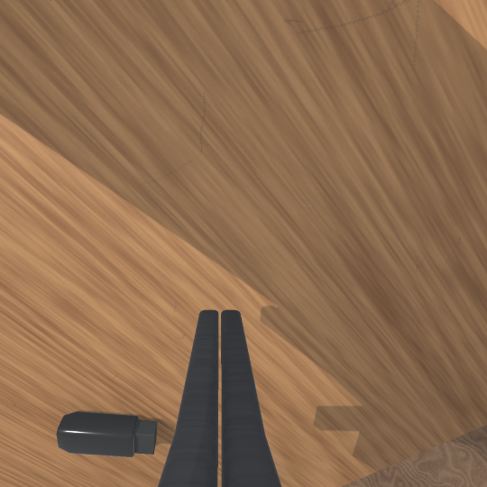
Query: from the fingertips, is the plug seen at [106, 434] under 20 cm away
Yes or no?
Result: yes
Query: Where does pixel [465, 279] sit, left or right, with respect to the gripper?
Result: right
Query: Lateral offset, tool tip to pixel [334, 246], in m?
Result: 0.045 m to the right
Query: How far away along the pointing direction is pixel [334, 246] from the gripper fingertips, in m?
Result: 0.028 m
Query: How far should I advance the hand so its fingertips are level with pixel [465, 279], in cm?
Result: 2.8 cm
